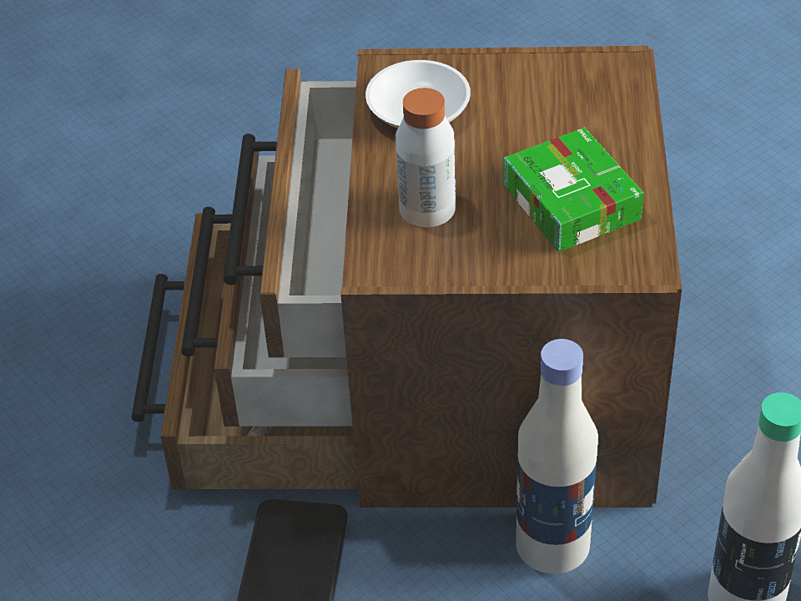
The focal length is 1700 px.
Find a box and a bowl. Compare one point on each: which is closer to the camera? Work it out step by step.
Box: at (572, 189), depth ≈ 125.5 cm
Bowl: at (413, 77), depth ≈ 138.2 cm
Compare the depths: 125.5 < 138.2
Closer to the camera: box
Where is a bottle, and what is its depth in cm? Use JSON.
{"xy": [762, 511], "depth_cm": 121.8}
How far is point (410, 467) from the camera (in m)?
1.374
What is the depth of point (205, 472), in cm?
140.8
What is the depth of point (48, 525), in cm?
141.5
